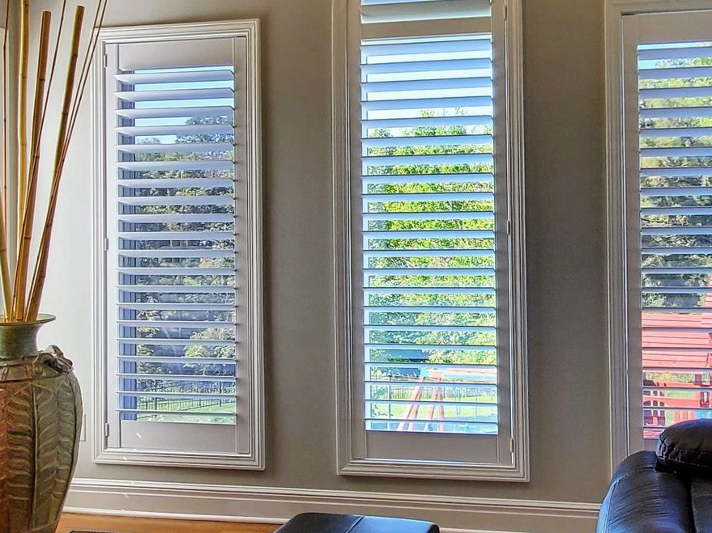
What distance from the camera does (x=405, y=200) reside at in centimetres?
390

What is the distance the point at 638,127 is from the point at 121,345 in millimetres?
2386

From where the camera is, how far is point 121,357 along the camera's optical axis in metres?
4.20

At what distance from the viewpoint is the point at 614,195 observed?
12.2 feet

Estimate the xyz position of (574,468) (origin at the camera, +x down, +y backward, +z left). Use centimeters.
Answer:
(81, -383, -88)

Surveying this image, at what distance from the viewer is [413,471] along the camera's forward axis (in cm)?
395

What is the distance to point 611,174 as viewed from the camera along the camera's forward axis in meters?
3.72

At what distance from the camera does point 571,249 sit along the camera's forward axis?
379 cm

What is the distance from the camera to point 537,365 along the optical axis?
3840 mm

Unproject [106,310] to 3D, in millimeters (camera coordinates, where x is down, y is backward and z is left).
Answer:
(193, -4199, 1116)

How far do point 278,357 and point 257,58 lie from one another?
1.29 metres

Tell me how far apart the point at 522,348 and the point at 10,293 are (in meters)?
2.12

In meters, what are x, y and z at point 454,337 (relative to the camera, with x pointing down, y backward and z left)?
(0.29, -3.87, -0.40)

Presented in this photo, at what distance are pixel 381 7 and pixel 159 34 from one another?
99 centimetres

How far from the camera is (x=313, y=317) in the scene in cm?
403

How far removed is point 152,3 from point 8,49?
73cm

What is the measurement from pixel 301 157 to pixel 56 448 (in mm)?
1540

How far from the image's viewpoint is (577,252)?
379 cm
